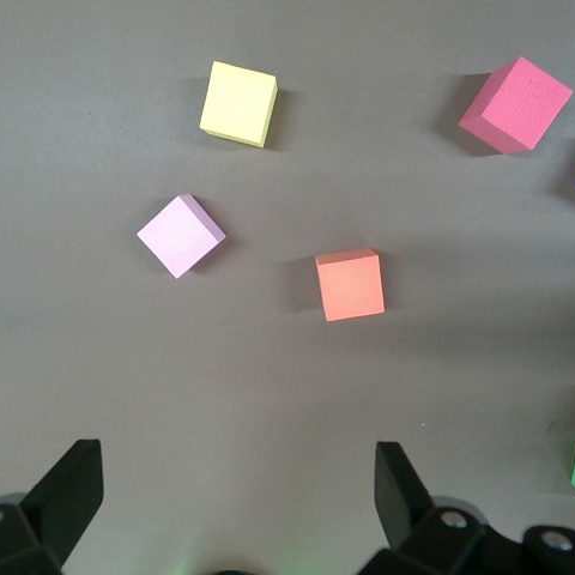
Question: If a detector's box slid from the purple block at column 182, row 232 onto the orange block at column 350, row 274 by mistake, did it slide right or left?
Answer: right

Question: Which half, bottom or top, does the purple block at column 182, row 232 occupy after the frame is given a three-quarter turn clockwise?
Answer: bottom

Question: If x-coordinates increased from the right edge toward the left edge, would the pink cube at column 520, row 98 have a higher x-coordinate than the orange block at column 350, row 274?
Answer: no

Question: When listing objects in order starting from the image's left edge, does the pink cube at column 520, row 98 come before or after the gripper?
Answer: after

